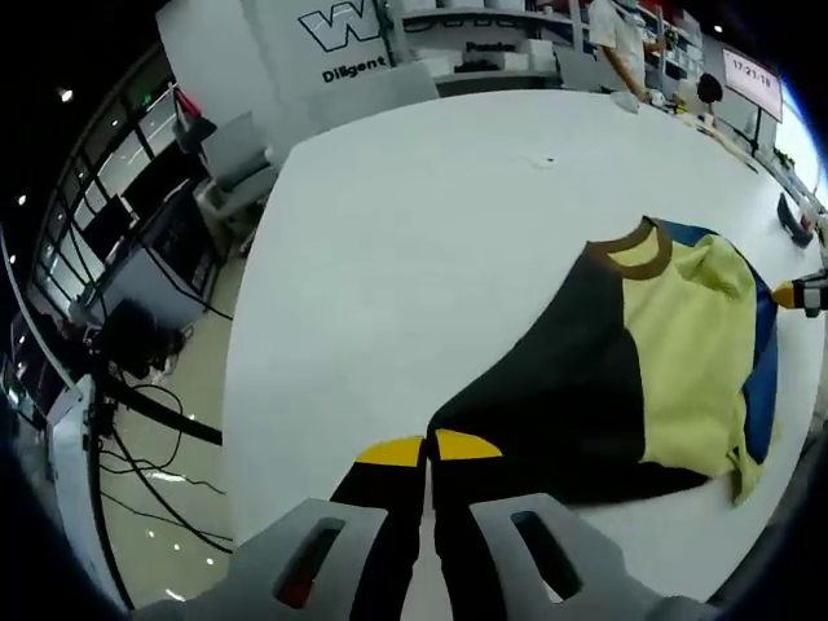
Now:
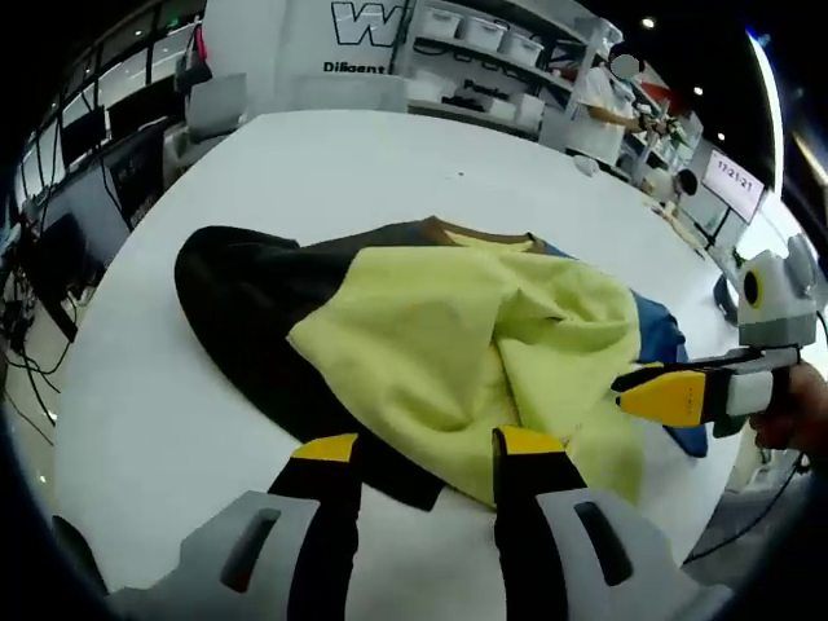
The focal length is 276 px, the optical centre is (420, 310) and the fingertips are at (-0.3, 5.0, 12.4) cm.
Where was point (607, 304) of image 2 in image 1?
[735, 272]
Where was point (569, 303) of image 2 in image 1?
[714, 282]
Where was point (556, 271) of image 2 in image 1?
[703, 259]
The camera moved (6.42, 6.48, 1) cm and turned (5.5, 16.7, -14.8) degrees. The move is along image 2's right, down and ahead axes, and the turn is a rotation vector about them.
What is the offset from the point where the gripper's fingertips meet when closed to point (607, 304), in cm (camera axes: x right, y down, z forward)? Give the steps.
Match in image 1: (735, 272)
Lens distortion: too large to triangulate
Estimated depth ≈ 20.6 cm
Right of the camera ≈ 16.8 cm
Down from the camera ≈ -0.5 cm
Offset = (right, down, depth) - fingertips = (16.8, -0.5, 20.6) - (-0.3, 5.0, 12.4) = (17.1, -5.5, 8.2) cm
Between the fingers? no
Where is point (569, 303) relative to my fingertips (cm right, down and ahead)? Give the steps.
Match in image 1: (714, 282)
Lens distortion: too large to triangulate
Estimated depth ≈ 20.8 cm
Right of the camera ≈ 12.6 cm
Down from the camera ≈ -0.6 cm
Offset = (right, down, depth) - fingertips = (12.6, -0.6, 20.8) - (-0.3, 5.0, 12.4) = (12.9, -5.6, 8.4) cm
Between the fingers? no
